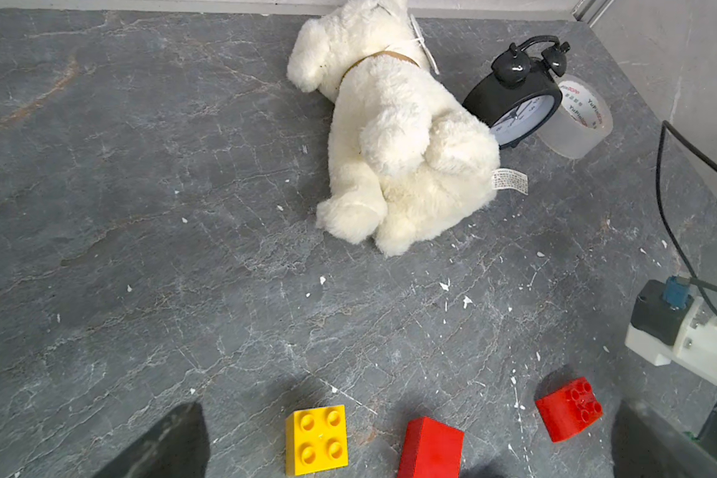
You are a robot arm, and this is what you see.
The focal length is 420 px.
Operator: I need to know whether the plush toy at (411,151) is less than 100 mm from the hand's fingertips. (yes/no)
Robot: no
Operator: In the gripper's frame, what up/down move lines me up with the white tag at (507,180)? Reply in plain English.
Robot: The TCP, moving up or down in the gripper frame to center on the white tag at (507,180), needs to go 65 mm down.
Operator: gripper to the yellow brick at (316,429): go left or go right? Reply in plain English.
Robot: From the hand's current position, the yellow brick at (316,429) is to the left.
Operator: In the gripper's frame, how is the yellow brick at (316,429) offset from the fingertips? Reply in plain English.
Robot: Measured from the fingertips in gripper coordinates, the yellow brick at (316,429) lies 56 mm to the left, 147 mm down and 104 mm forward.
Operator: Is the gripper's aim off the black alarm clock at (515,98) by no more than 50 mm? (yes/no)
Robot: no
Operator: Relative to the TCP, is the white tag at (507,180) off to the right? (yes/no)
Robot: yes
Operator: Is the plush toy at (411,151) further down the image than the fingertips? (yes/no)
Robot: No.
